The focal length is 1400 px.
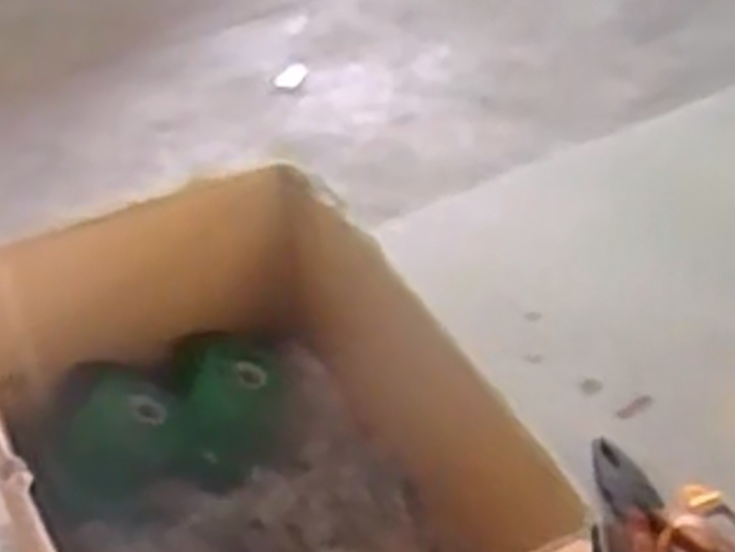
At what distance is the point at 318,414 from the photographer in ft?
2.943

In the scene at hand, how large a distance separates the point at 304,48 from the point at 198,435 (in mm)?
1940

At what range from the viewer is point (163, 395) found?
88.3 cm

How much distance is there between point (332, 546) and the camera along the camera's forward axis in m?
0.847

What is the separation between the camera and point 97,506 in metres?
0.844

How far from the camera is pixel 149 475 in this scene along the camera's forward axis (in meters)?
0.861

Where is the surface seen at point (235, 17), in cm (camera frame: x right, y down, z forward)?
(-25.5, -50.2, 278.9)

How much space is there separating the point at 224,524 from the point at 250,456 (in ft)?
0.156

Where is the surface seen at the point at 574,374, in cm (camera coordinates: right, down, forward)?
(14.9, 7.1, 100.7)

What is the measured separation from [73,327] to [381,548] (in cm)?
23.4

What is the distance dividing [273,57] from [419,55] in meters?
0.291

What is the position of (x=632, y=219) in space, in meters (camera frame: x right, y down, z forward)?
(0.222, -0.047, 1.175)

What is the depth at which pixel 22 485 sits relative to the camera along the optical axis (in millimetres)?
693

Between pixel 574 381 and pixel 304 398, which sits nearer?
pixel 304 398

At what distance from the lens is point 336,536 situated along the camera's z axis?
85.1cm

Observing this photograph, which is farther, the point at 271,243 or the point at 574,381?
the point at 574,381

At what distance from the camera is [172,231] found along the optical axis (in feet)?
2.824

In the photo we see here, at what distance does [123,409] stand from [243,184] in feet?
0.520

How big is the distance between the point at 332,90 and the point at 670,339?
1.609 meters

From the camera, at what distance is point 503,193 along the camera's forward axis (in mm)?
1204
